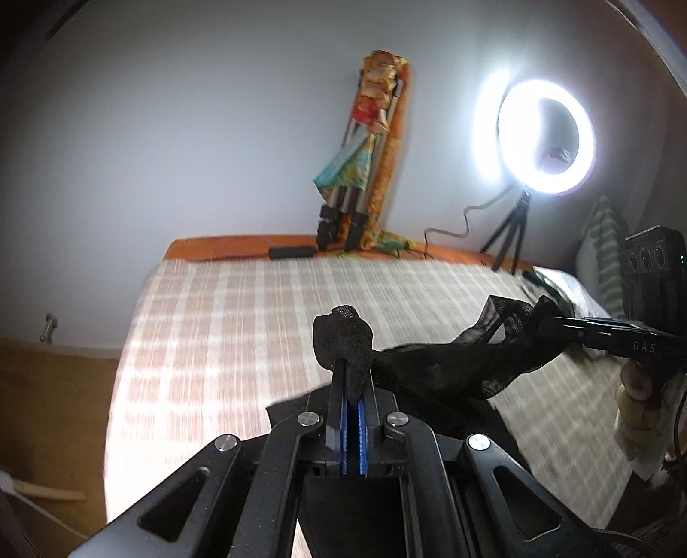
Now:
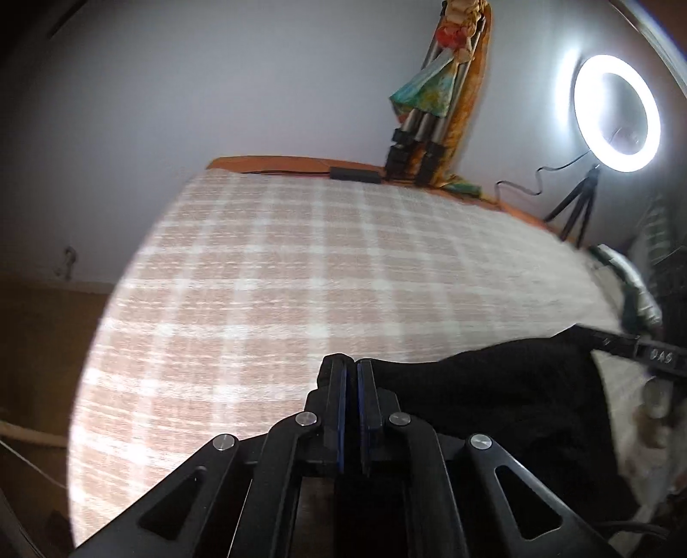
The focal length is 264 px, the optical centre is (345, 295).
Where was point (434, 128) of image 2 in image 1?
[357, 199]
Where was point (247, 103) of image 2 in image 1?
[194, 190]
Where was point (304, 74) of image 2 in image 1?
[240, 161]
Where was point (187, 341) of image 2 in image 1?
[180, 417]
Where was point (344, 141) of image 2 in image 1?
[280, 217]
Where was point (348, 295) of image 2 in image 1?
[285, 372]
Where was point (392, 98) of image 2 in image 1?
[315, 181]
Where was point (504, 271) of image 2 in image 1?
[422, 324]
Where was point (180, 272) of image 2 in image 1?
[164, 364]
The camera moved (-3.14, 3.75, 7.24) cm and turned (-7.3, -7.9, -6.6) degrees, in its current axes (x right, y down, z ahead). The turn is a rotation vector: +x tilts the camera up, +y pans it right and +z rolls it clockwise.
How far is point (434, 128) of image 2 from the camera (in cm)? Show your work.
In image 1: (357, 199)
Lens distortion: too large to triangulate
Depth by eye ~ 30.2 cm
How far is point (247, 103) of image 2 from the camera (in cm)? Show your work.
In image 1: (194, 190)
Lens distortion: too large to triangulate
Depth by eye ~ 29.1 cm
